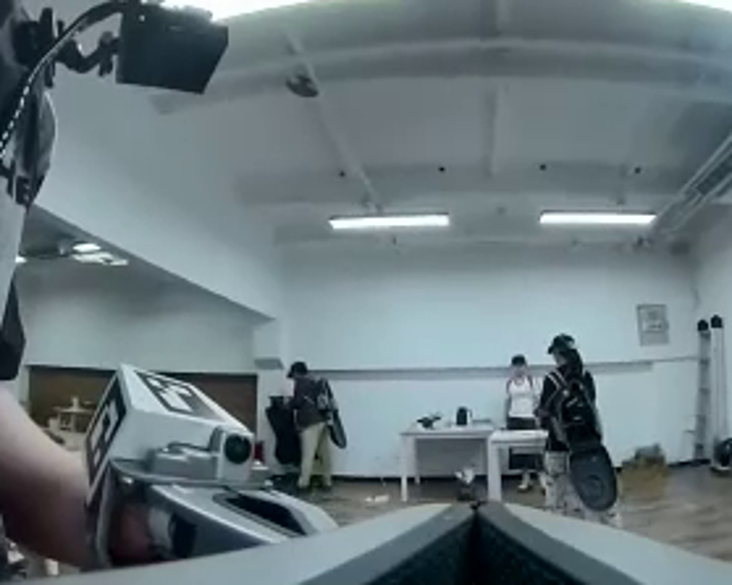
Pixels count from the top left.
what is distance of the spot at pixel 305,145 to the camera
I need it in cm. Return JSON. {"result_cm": 391.9}
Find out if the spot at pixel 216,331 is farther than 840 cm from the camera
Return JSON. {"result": false}
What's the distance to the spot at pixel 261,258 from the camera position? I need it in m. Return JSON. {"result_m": 5.152}
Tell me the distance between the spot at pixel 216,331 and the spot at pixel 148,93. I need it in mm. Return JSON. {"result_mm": 3242}
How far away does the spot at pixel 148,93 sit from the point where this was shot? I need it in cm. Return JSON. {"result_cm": 319.6}
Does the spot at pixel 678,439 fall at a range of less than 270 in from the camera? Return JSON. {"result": true}
